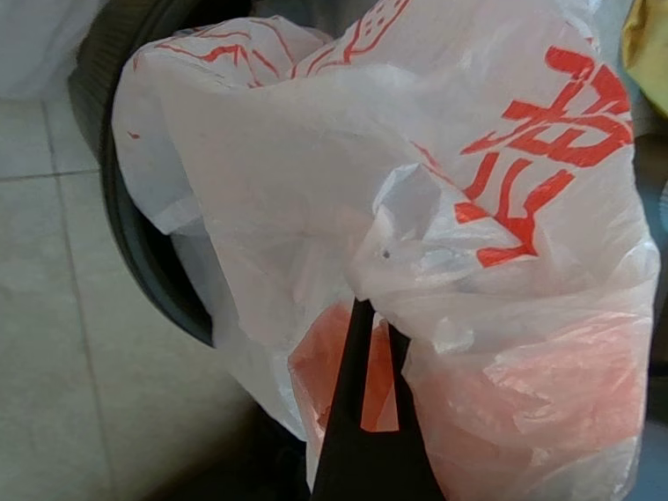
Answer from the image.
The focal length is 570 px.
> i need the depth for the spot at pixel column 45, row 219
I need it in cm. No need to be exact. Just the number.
53
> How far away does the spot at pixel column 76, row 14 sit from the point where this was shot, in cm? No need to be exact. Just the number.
33
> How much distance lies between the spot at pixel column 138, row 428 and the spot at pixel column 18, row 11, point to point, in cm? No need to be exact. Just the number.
46
